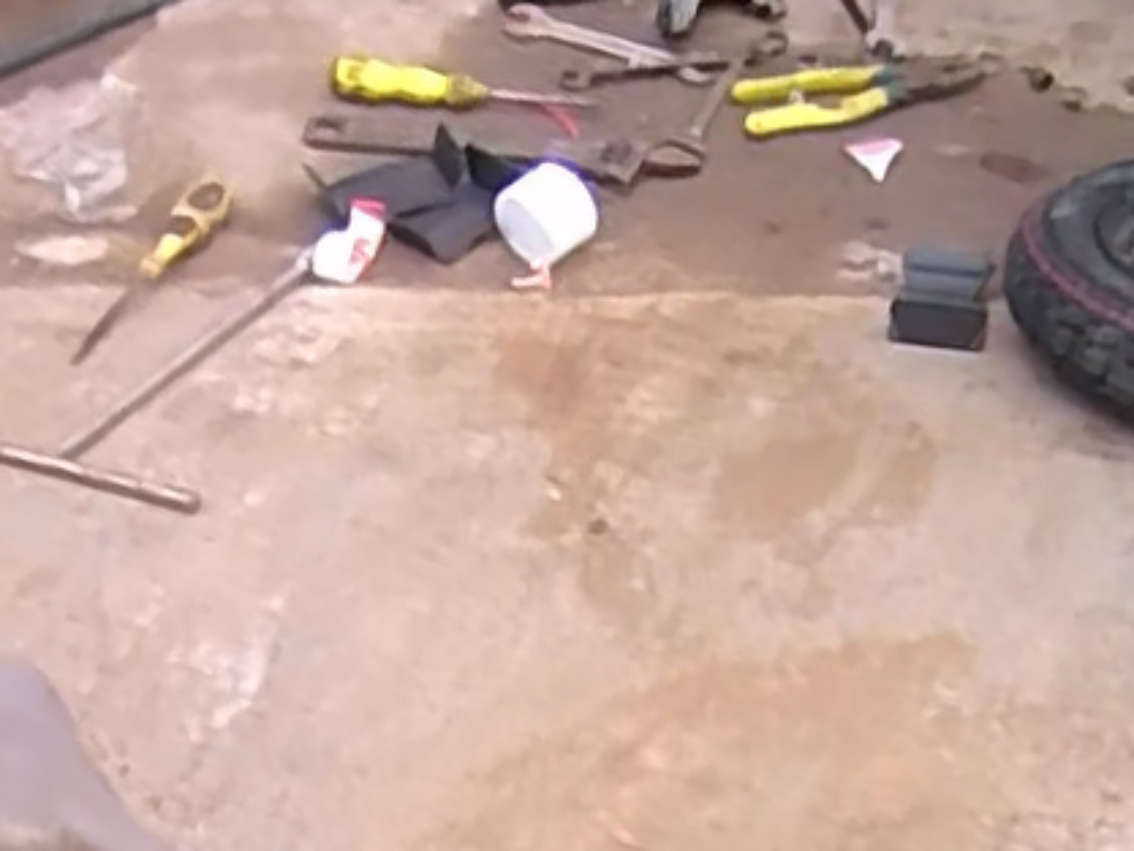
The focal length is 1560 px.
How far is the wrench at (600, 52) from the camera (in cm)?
122.3
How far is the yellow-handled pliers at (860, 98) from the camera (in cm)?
118.8
